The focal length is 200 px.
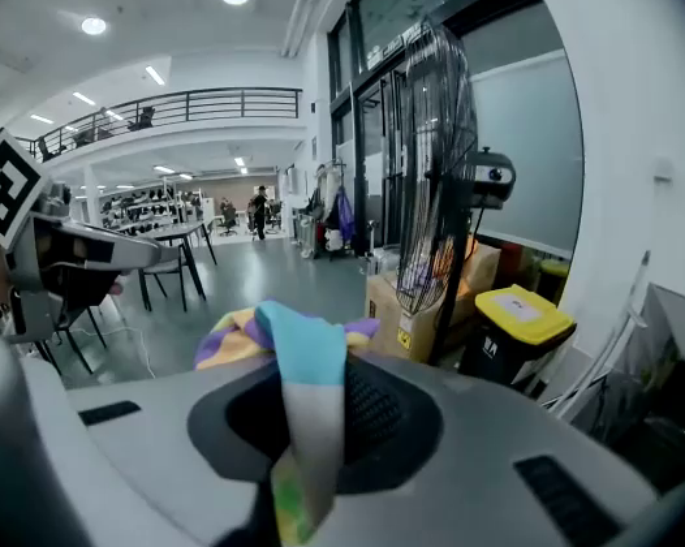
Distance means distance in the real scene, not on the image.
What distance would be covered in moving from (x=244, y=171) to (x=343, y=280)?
480.9cm

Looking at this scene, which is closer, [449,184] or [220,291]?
[449,184]

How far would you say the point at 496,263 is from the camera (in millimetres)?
1108

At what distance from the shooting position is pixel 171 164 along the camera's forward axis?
12.646ft

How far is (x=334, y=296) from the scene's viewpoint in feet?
6.526

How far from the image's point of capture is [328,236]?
9.581 ft

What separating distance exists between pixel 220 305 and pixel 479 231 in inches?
95.64

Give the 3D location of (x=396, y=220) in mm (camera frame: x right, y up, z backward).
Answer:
(633, 601, -2205)

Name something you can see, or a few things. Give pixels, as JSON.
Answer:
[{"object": "cloth", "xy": [292, 349]}]

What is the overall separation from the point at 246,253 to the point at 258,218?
150.6cm

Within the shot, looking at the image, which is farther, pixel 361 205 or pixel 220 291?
pixel 361 205

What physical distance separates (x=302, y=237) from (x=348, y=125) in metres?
2.188

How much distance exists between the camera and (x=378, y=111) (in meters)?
2.016

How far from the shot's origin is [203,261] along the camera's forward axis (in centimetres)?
295.7

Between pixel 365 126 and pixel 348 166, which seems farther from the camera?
pixel 348 166

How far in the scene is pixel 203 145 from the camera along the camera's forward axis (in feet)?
11.055

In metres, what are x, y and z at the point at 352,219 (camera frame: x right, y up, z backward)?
(0.151, 0.788, -2.808)

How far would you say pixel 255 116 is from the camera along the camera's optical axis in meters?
3.393
